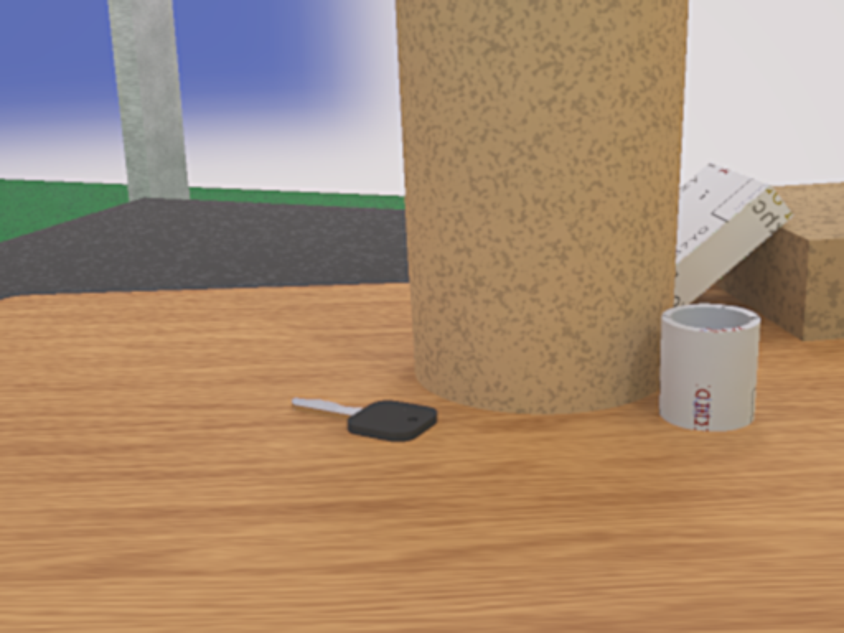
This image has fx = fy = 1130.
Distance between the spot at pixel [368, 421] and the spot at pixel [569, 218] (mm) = 99
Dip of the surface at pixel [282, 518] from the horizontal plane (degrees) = 0
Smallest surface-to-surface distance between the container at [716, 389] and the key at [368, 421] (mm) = 79
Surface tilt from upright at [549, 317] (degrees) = 1
